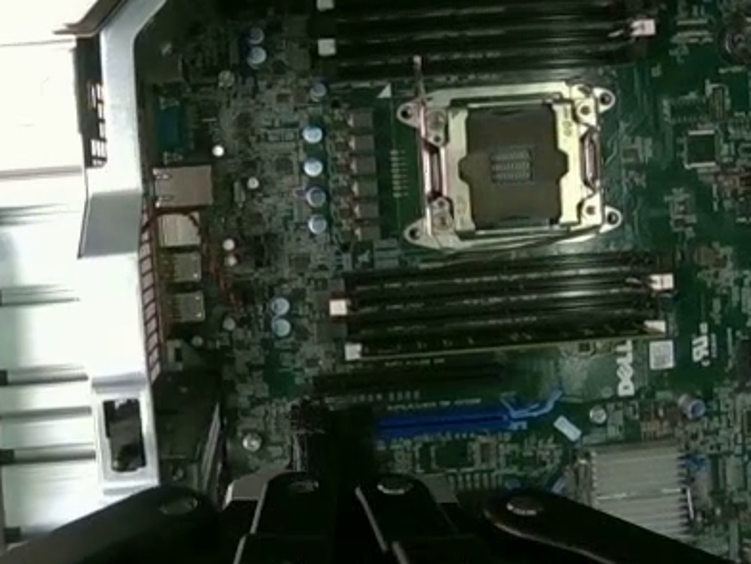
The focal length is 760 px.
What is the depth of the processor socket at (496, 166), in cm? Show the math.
Physical size: about 8.3 cm
Edge pixels: (423, 170), (599, 161)
Size in pixels = sqrt((599 - 423)^2 + (170 - 161)^2) = 176 px
Distance from the camera = focal length * physical size / size in pixels = 760 * 8.3 / 176 = 35.8 cm
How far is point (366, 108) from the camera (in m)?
0.34
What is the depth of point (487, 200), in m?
0.35
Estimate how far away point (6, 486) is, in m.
0.37
